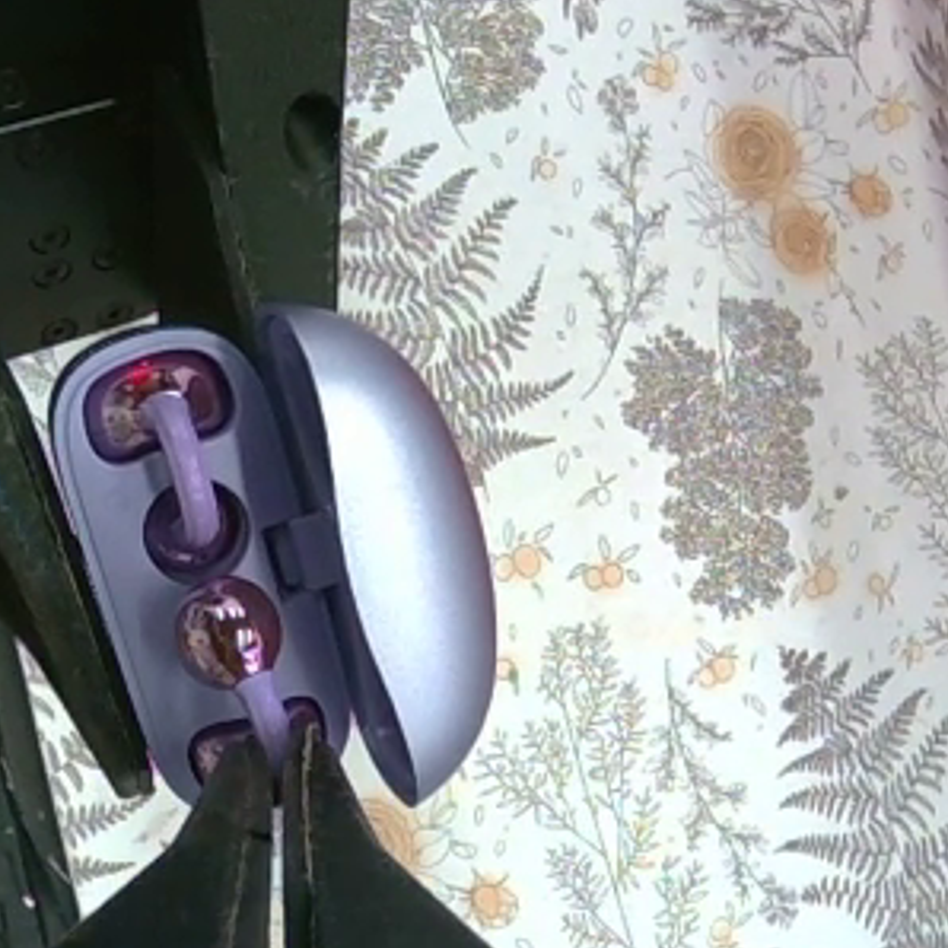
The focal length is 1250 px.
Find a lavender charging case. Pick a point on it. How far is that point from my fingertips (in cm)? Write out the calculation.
Where the fingertips would meet: pixel (282, 770), depth ≈ 14.9 cm
Lavender charging case: pixel (361, 529), depth ≈ 13.9 cm
Ahead = object depth - fingertip depth = 13.9 - 14.9 = -1.0 cm
Right of the fingertips ≈ 0.9 cm
Down from the fingertips ≈ -2.8 cm
Total distance = √(ahead² + right² + down²) = √((-1.0)² + 0.9² + (-2.8)²) = 3.1 cm
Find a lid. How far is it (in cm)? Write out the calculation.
Location: (380, 469)
Edges: (330, 314), (446, 777)
Size in pixels = √((446 - 330)² + (777 - 314)²) = 477 px
Real size ≈ 5.6 cm
Depth = focal length × real size / size in pixels = 1250 × 5.6 / 477 = 14.7 cm
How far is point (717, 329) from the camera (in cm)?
51.0
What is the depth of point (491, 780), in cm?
48.6
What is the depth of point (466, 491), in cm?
14.5
